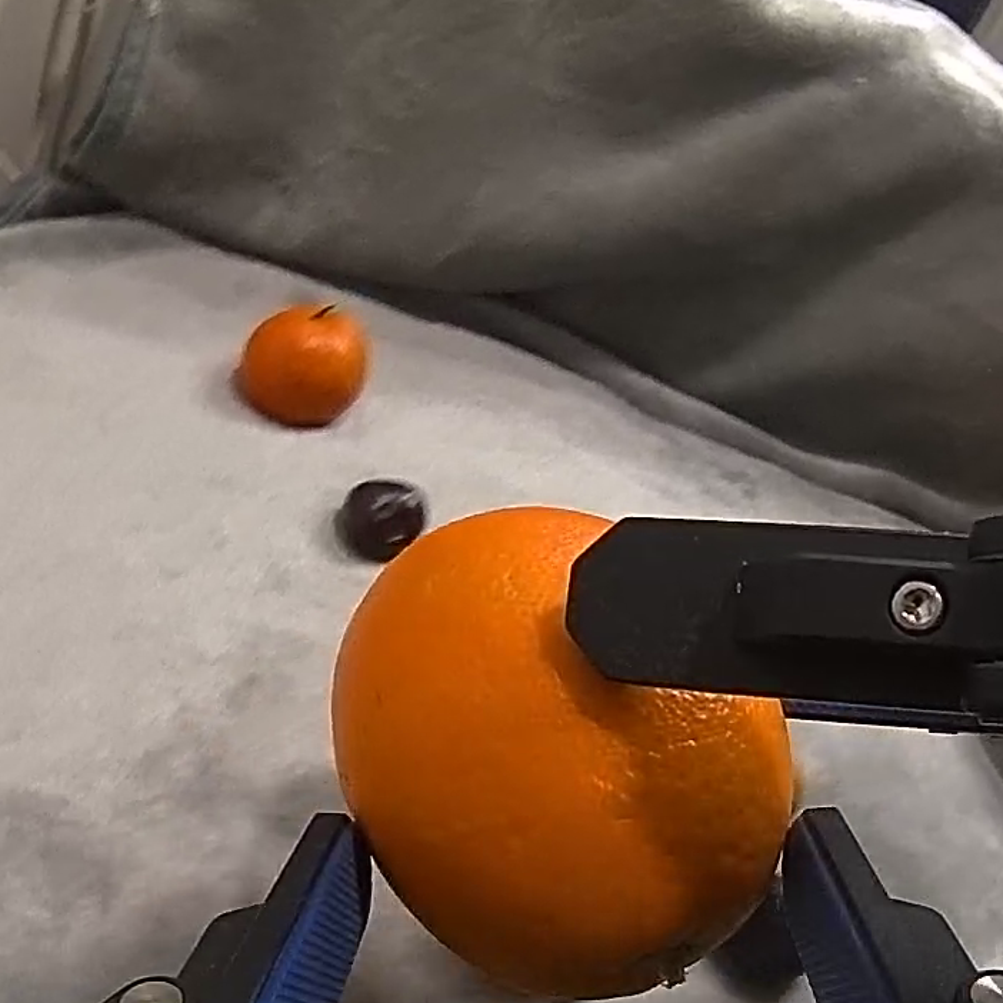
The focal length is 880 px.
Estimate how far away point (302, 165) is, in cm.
30.4
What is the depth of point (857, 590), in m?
0.080
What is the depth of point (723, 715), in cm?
10.6
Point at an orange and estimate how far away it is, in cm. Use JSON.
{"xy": [577, 826], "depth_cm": 9.7}
